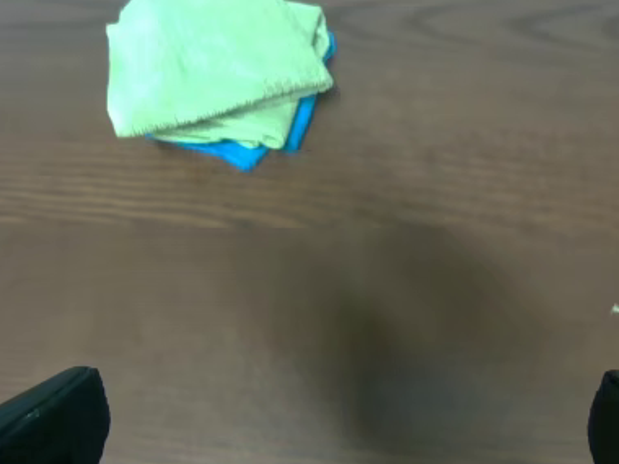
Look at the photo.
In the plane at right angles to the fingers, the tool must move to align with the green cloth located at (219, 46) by ninety-six millimetres left and six millimetres up.
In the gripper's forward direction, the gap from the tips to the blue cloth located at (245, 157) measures three hundred thirty-five millimetres.
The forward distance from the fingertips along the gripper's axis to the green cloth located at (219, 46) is three hundred fifty millimetres.
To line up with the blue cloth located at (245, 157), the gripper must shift left.
